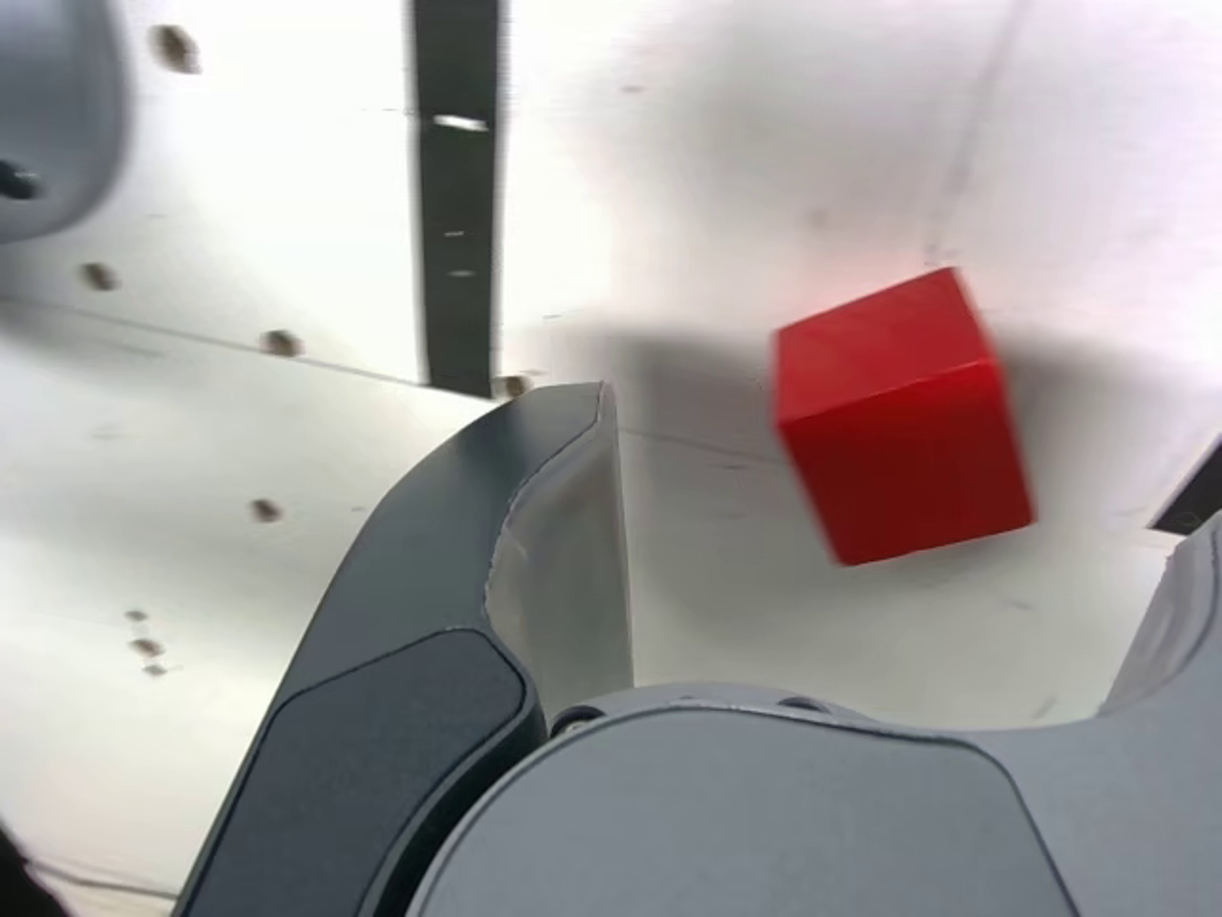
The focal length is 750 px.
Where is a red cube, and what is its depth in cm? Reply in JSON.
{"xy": [892, 419], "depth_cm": 13.7}
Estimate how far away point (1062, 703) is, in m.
0.230
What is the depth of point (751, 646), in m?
0.239
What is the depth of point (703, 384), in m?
0.184
